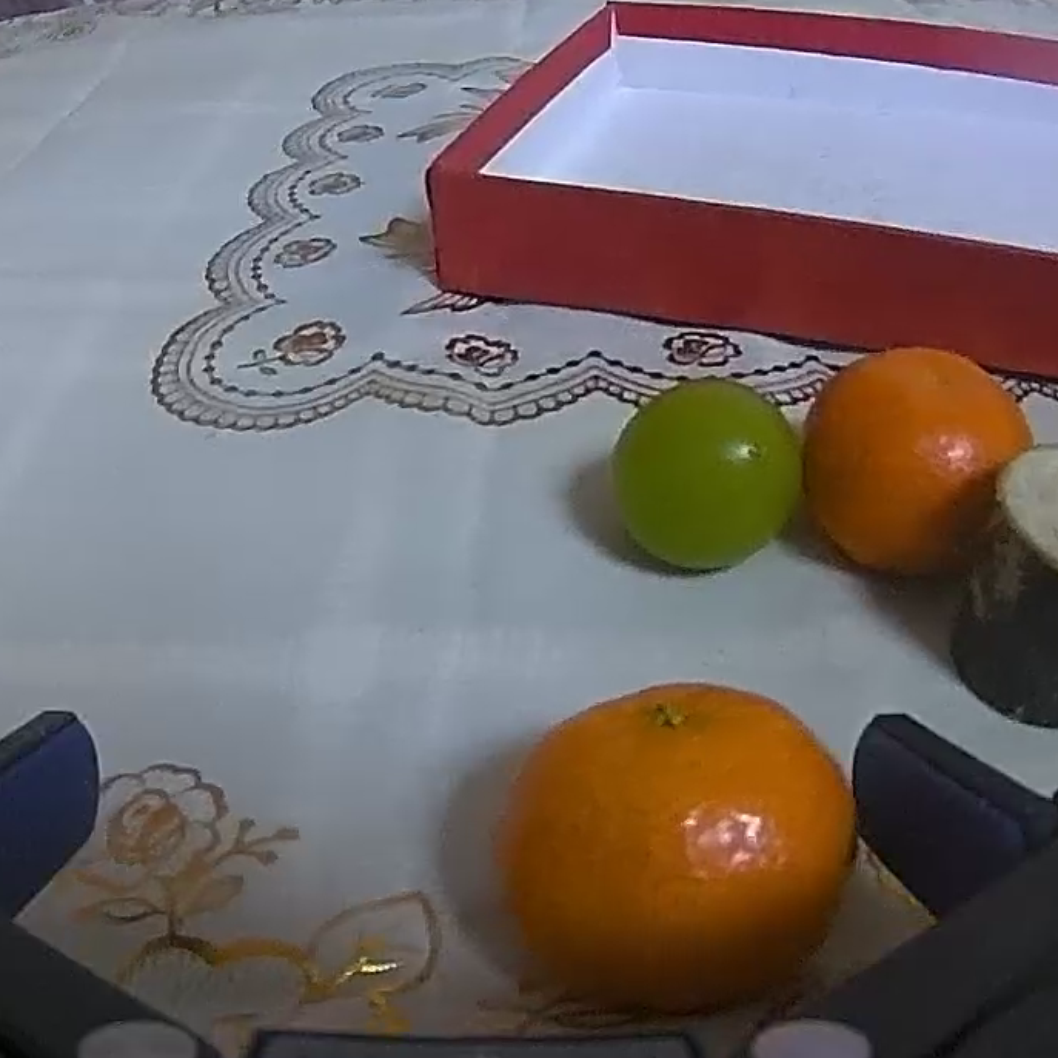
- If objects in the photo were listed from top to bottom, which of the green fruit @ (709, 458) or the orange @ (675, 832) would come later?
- The orange.
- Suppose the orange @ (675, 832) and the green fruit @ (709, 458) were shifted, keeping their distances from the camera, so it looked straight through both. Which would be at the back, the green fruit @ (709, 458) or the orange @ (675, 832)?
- The green fruit.
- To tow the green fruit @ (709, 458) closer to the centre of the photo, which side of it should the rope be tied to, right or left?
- Left.
